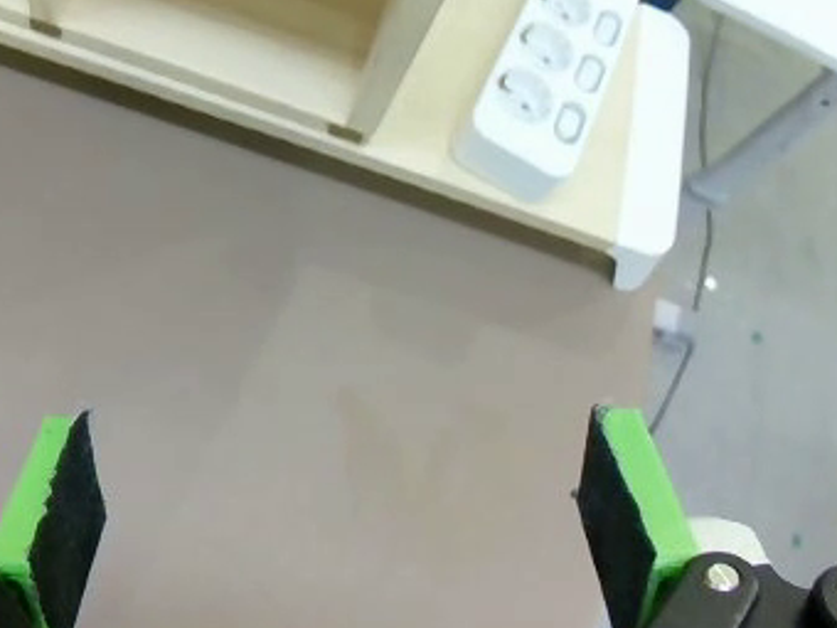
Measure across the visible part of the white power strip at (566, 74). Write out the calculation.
Physical size ~ 6.9 cm
Opposite edges: (506, 44), (605, 93)
Size in pixels = sqrt((605 - 506)**2 + (93 - 44)**2) = 110 px
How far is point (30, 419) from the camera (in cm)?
47.8
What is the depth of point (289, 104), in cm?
51.4
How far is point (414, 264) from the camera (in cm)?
55.9
